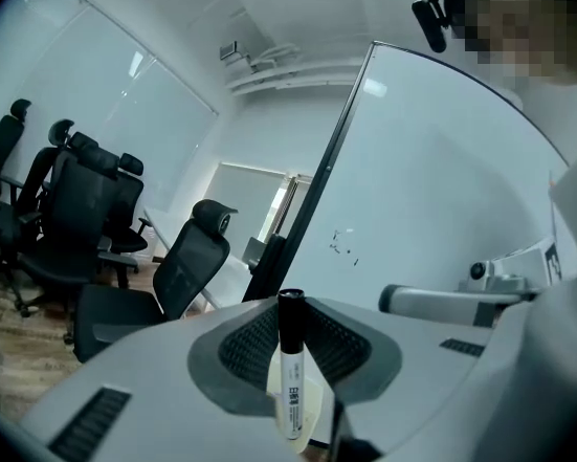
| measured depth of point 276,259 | 210 mm. |
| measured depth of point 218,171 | 2077 mm. |
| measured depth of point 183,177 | 1858 mm. |
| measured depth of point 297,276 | 204 mm. |
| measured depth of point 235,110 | 1969 mm. |
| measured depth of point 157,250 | 1879 mm. |
